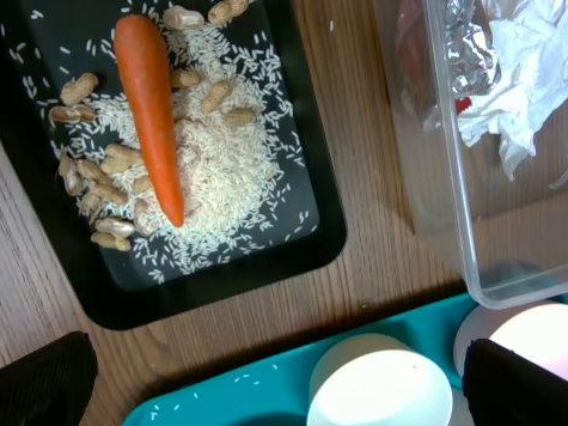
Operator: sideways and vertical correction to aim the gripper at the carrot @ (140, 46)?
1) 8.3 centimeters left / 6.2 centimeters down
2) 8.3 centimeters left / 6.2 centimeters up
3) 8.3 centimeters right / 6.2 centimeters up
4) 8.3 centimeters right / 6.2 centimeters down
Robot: 2
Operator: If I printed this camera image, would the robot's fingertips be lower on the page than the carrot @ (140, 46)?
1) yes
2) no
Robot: 1
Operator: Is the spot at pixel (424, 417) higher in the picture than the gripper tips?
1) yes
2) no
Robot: 2
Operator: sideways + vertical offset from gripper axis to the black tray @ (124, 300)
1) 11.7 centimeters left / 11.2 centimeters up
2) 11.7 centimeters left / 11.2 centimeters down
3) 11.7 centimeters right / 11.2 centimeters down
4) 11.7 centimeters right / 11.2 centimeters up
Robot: 2
